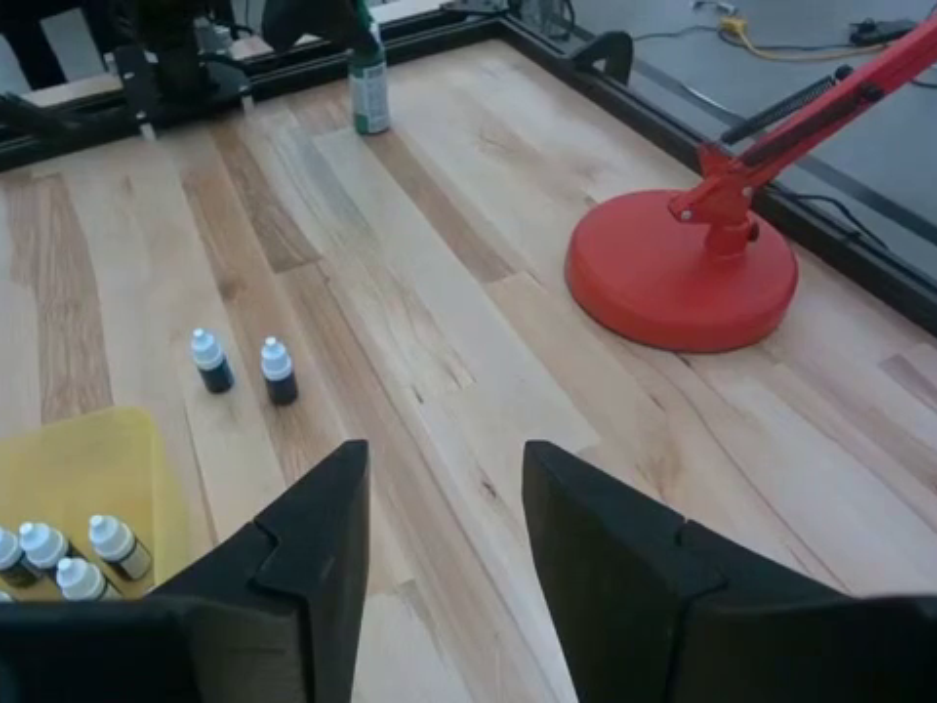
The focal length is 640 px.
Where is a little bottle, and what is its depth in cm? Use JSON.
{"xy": [114, 539], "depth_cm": 31.0}
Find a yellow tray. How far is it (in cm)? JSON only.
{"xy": [57, 475], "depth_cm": 34.0}
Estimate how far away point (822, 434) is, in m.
0.353
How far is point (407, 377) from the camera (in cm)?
40.6
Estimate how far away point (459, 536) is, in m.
0.331
